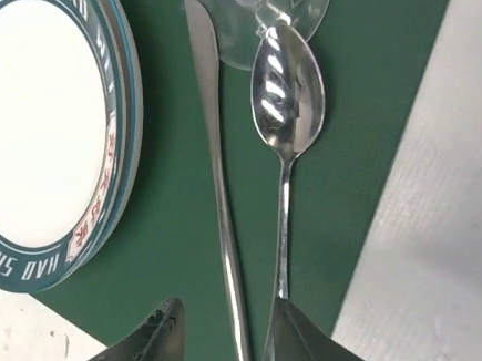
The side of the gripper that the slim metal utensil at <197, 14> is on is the left.
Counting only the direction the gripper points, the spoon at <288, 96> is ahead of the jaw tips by 10 centimetres.
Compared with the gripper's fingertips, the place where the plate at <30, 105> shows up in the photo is higher.
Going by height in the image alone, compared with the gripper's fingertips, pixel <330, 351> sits lower.
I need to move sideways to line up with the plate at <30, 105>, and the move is 12 centimetres left.
